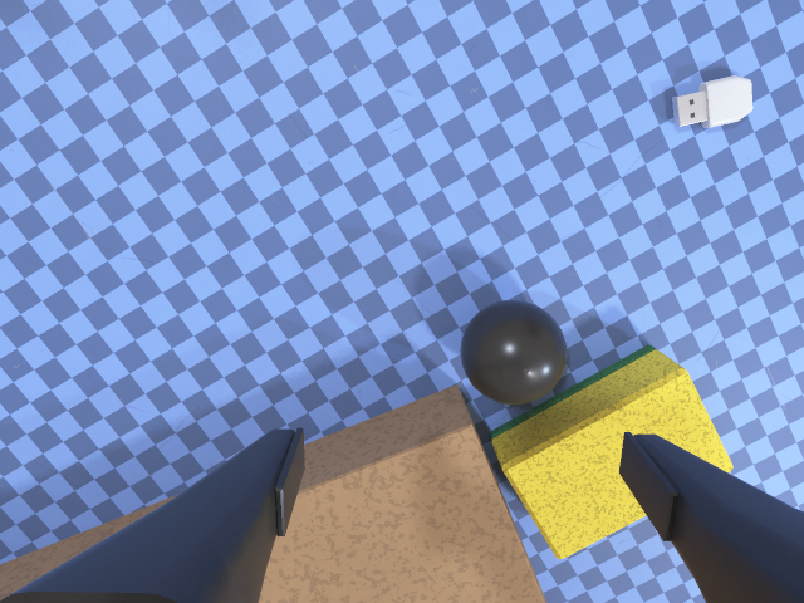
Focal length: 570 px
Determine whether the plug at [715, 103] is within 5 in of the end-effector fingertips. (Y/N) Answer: N
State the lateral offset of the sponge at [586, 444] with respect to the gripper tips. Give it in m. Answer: right 0.066 m
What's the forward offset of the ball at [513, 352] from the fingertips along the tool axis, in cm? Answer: about 10.5 cm
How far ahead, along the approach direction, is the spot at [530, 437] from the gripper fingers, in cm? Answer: about 12.5 cm
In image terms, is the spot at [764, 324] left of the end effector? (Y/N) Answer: N
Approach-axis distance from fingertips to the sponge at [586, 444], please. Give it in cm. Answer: about 11.6 cm
